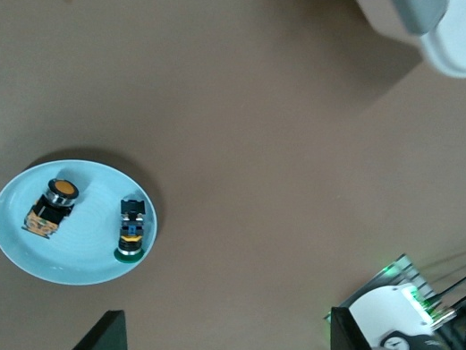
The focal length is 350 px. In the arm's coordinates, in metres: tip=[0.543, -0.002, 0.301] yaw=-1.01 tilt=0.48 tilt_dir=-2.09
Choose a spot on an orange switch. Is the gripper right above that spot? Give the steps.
Orange switch: at (53, 205)
Going straight down, the gripper lands at: (184, 119)
Offset right in the image ≈ -0.161 m
Offset up in the image ≈ -0.076 m
Image right, in the arm's axes = (cos(yaw), sin(yaw)) = (cos(-1.01), sin(-1.01)) = (0.532, -0.847)
Image up, in the arm's axes = (-sin(yaw), cos(yaw)) = (0.847, 0.532)
Move = offset right × image right + offset up × image up = -0.161 × (0.532, -0.847) + (-0.076) × (0.847, 0.532) = (-0.150, 0.096) m
Target = tip + move = (0.543, -0.002) + (-0.150, 0.096) = (0.393, 0.094) m
Length of the move = √((-0.150)² + 0.096²) = 0.178 m
Lined up (within 0.02 m)? 0.178 ≥ 0.02, so no
